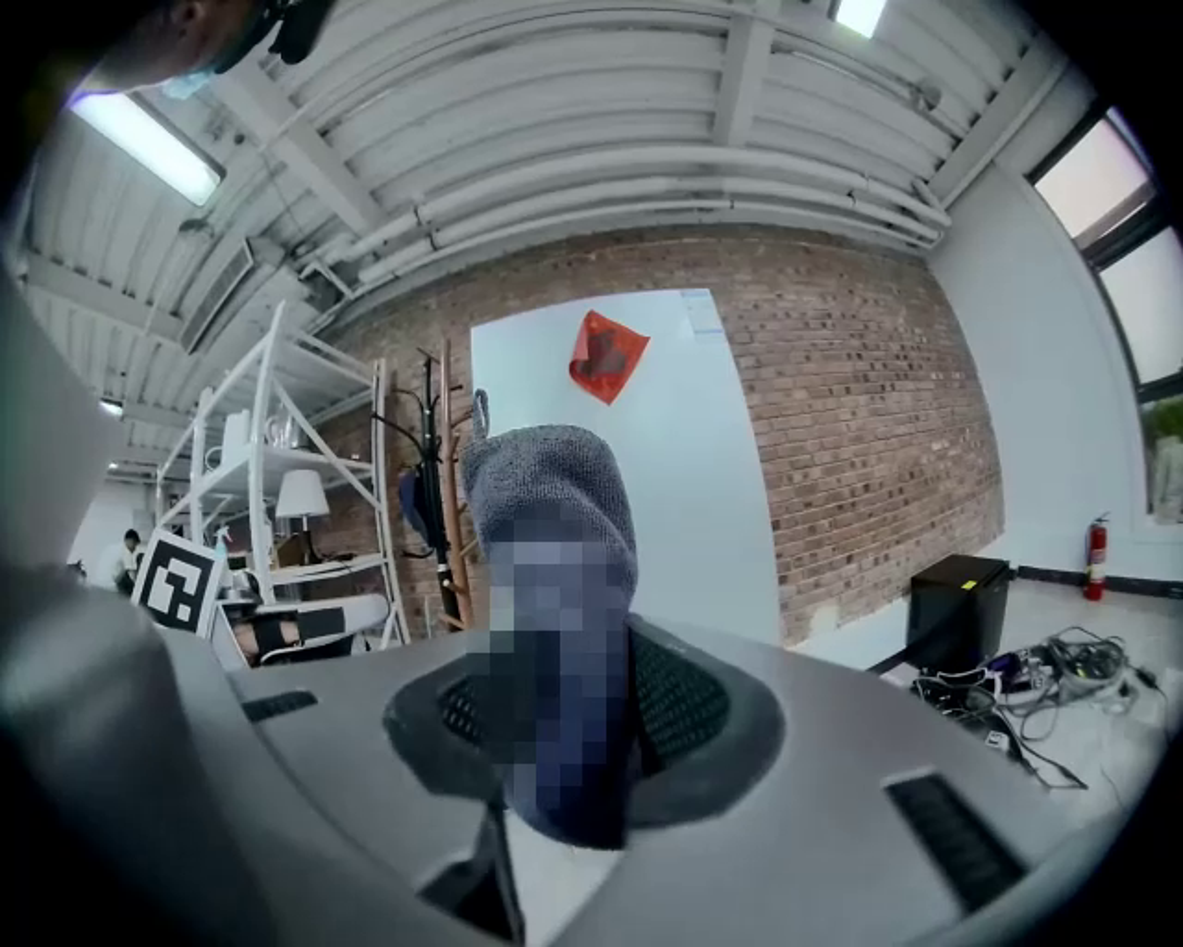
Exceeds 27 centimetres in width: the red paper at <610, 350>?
No
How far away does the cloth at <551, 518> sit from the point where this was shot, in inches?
3.9 inches
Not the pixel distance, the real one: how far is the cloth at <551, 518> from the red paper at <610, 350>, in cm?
46.8 centimetres
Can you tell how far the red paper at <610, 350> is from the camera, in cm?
49.0 centimetres
